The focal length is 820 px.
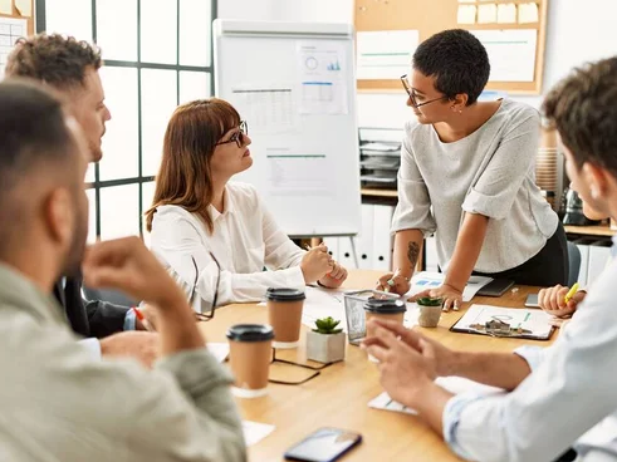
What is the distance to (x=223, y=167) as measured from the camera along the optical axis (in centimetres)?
248

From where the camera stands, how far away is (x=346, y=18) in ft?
16.5

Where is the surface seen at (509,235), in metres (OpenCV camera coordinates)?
(0.64, 0.01, 2.63)

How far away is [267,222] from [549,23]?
254 centimetres

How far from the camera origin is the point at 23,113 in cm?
83

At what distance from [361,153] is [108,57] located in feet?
4.83

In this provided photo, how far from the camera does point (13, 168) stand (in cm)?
81

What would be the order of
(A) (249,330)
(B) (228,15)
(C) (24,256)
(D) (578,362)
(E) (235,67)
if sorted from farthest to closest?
(B) (228,15) → (E) (235,67) → (A) (249,330) → (D) (578,362) → (C) (24,256)

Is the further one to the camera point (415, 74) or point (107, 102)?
point (107, 102)

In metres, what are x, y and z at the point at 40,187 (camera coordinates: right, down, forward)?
(-0.27, -0.04, 0.83)

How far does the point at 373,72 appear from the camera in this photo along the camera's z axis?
16.4 feet

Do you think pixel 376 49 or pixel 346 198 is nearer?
pixel 346 198

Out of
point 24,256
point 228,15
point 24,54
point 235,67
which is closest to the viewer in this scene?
point 24,256

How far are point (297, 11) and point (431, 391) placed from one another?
13.5ft

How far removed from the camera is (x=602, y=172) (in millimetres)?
1300

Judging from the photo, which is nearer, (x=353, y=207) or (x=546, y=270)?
(x=546, y=270)

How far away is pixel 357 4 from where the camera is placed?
4.98 m

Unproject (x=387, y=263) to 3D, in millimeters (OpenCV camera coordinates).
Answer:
(446, 181, 4631)

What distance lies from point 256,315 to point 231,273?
0.34 meters

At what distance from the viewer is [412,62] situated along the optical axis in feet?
8.51

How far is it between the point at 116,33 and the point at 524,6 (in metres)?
2.19

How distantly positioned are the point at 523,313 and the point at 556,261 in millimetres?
667

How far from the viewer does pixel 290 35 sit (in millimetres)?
3843
